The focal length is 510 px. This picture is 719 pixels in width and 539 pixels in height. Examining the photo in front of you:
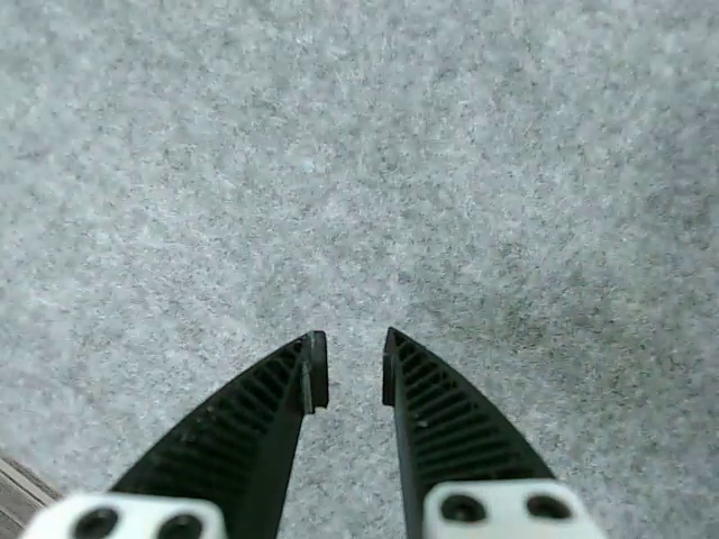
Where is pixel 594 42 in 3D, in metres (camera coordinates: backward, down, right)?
(-0.163, -0.071, 0.080)

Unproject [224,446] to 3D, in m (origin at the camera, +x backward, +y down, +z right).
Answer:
(-0.090, 0.032, -0.021)

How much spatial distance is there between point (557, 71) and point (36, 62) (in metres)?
0.184

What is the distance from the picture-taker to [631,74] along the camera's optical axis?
6.46 inches

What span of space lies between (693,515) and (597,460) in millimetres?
43

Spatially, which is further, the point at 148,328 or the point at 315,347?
the point at 148,328

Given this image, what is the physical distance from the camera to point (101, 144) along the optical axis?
0.190 m

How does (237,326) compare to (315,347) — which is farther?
(237,326)

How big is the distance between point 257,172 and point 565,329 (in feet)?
0.405

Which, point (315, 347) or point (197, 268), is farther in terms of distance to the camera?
point (197, 268)

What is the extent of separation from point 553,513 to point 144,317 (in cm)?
17.0

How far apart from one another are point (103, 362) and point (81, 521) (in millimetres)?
153

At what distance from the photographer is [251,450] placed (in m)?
0.090

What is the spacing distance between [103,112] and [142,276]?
62 mm

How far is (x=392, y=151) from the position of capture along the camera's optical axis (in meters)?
0.177

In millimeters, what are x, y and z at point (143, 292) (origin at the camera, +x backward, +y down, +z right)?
(-202, 11, -79)

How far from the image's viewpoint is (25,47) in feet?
0.615

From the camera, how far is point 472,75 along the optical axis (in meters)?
0.169

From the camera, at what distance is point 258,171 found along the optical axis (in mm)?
182

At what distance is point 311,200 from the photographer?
18.2 cm

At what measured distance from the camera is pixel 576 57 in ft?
0.539
